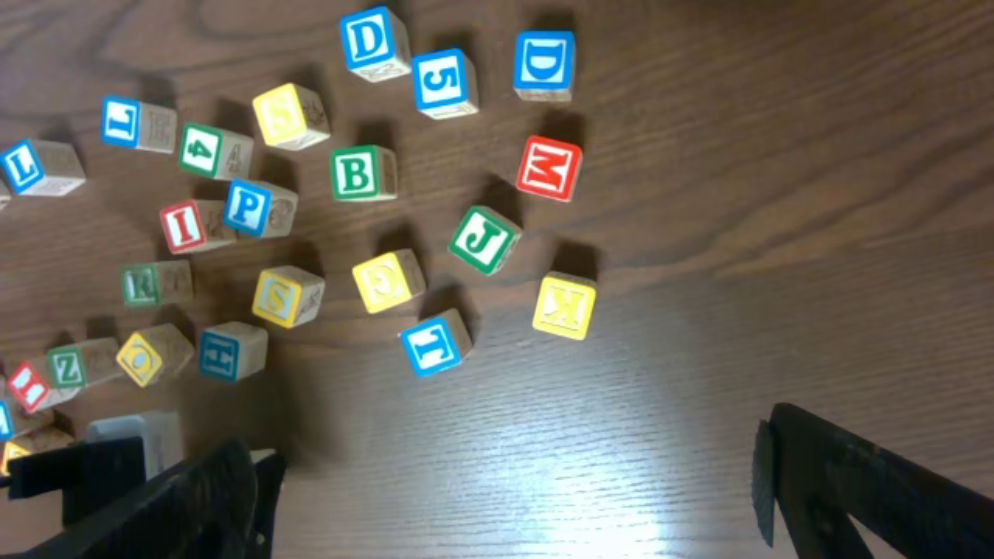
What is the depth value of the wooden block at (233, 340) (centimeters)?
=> 32.9 centimeters
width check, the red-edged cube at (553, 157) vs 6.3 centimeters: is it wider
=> nope
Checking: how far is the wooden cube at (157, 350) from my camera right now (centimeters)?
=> 34.7 centimeters
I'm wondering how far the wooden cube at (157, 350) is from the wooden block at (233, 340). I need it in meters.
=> 0.066 meters
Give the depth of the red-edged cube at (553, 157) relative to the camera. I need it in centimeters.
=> 27.1 centimeters
